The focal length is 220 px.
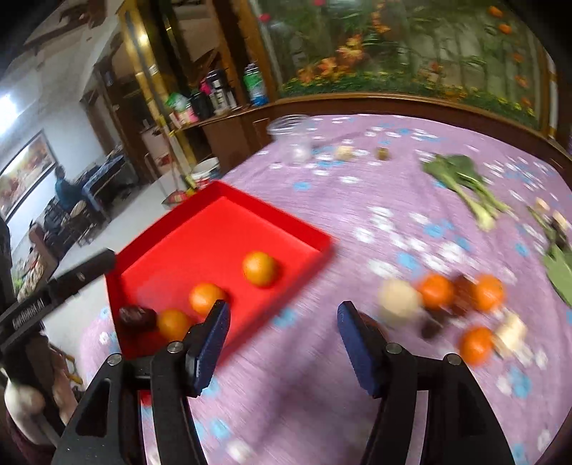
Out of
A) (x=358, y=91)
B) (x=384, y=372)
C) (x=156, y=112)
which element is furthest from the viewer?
(x=156, y=112)

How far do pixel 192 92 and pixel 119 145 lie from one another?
2.579 meters

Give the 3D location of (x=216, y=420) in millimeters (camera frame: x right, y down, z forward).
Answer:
(-55, 144, 133)

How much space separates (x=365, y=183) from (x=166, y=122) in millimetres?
2086

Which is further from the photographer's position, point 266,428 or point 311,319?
point 311,319

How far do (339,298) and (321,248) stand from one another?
0.057m

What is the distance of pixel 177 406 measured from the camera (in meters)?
0.044

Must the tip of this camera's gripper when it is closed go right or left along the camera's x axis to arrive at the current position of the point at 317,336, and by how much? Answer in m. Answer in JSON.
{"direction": "right", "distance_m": 0.028}

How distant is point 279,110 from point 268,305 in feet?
4.729

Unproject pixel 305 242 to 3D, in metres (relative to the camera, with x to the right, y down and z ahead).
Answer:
(0.026, -0.004, 0.242)

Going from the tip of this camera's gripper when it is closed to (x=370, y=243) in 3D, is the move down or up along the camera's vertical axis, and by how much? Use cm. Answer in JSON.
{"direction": "up", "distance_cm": 4.0}

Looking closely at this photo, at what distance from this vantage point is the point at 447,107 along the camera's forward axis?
0.719m

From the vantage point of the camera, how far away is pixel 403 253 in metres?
0.204

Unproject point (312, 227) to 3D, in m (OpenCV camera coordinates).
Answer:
(0.029, -0.019, 0.215)

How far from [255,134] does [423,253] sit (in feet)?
4.762

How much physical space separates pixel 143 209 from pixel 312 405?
9.853 ft

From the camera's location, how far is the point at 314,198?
0.305 metres

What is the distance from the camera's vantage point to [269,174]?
1.287ft

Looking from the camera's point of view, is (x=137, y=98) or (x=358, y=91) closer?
(x=358, y=91)

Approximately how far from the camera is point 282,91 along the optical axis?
1192 mm

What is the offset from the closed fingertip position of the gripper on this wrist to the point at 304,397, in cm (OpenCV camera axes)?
(1.5, 7.7, 0.7)

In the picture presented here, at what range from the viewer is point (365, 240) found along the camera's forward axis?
0.754 ft

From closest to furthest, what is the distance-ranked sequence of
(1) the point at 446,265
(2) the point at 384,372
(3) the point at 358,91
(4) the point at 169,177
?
(2) the point at 384,372
(1) the point at 446,265
(3) the point at 358,91
(4) the point at 169,177

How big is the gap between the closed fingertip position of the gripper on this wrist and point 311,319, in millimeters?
65

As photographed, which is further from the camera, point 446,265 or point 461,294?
point 446,265

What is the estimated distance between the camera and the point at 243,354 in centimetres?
17.4

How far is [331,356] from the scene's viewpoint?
15.6 centimetres
